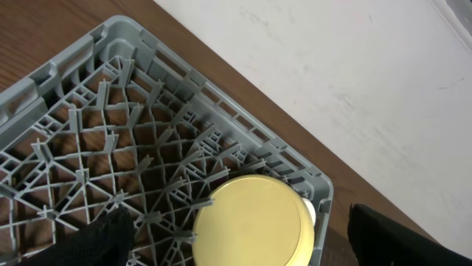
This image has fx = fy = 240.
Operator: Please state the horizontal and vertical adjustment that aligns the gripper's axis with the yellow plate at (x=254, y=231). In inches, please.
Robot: Move 0.9 inches to the right and 7.8 inches down.
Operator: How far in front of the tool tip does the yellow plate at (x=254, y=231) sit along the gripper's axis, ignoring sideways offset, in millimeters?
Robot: About 168 millimeters, forward only.
